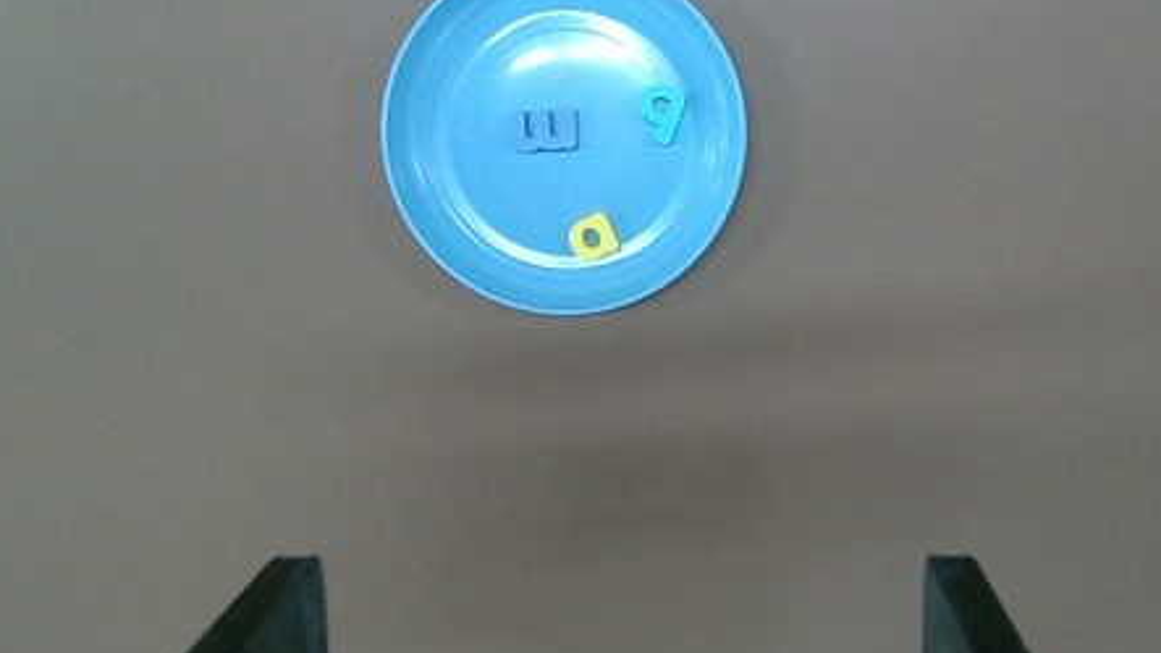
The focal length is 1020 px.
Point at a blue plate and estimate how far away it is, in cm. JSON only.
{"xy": [564, 119], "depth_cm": 56.7}
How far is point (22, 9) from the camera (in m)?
0.568
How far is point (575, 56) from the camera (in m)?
0.565
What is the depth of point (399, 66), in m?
0.545
